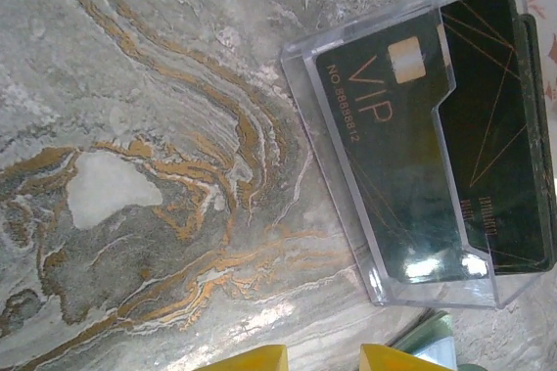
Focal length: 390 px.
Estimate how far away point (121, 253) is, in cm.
9.9
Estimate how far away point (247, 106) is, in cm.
11.6
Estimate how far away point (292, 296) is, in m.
0.135
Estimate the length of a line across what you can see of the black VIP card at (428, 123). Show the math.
Actual size ≈ 8.6 cm
Endpoints: (410, 19), (457, 278)
Size in pixels = √((457 − 410)² + (278 − 19)²) = 263 px
